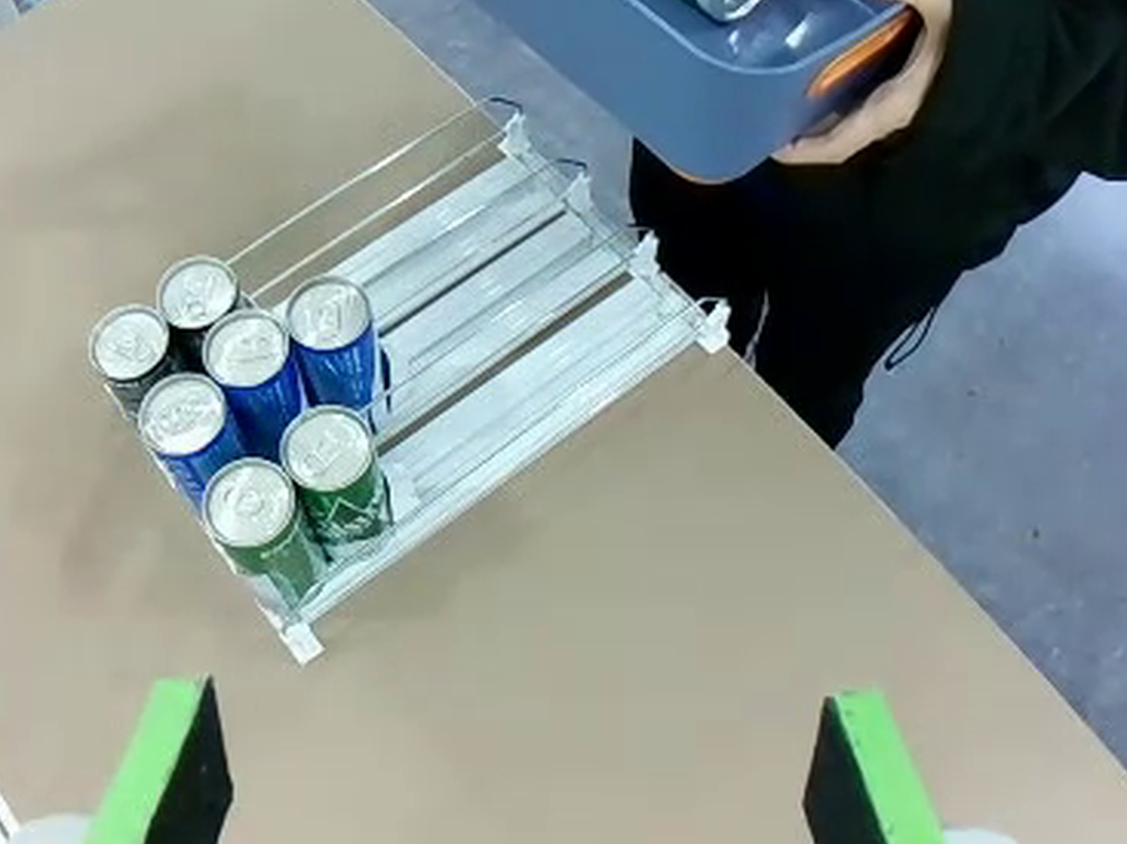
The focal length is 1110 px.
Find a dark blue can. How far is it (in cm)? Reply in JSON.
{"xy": [244, 354], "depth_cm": 63.4}
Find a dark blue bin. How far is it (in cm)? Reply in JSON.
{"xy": [707, 93], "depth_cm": 49.9}
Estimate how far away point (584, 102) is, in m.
2.03
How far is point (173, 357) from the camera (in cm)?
68.2
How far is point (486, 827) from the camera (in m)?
0.65
